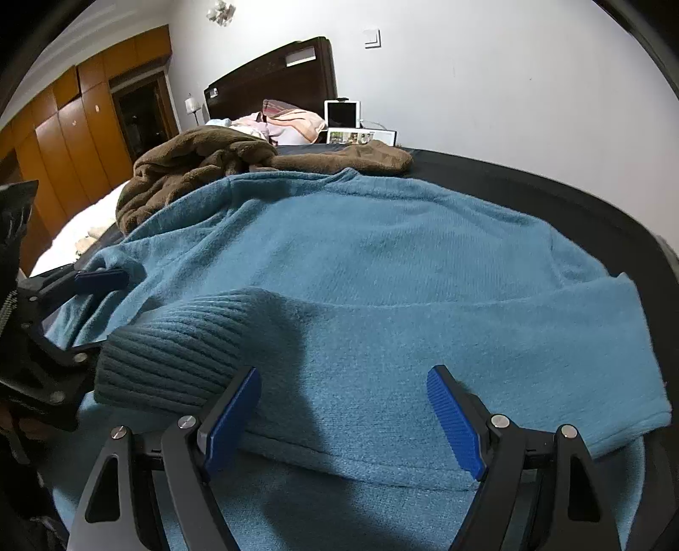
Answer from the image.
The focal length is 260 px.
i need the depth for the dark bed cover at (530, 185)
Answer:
30.3cm
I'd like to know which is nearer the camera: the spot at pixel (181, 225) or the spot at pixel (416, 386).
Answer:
The spot at pixel (416, 386)
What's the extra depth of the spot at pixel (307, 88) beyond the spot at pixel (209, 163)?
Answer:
72.1cm
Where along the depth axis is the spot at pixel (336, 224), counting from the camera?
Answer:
24.4cm
